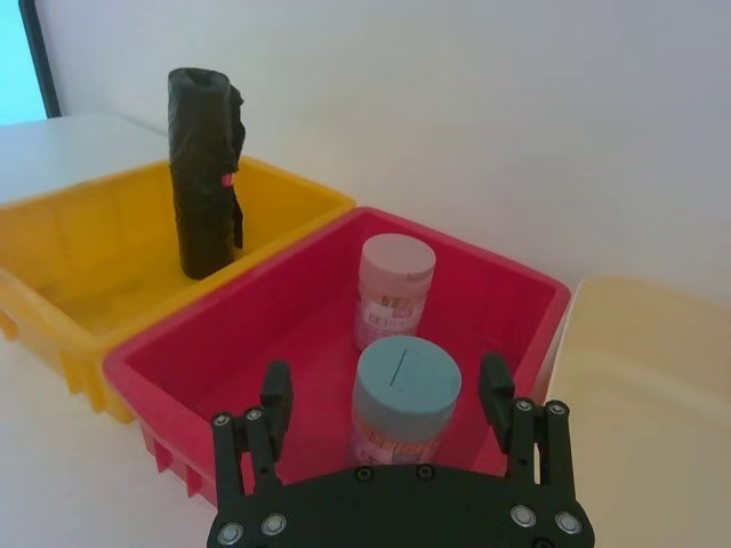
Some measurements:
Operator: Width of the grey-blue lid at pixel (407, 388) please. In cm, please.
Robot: around 4.6 cm
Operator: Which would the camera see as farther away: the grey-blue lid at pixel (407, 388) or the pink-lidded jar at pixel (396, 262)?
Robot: the pink-lidded jar
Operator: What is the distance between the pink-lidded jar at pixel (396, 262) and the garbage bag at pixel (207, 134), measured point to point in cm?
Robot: around 15.6 cm
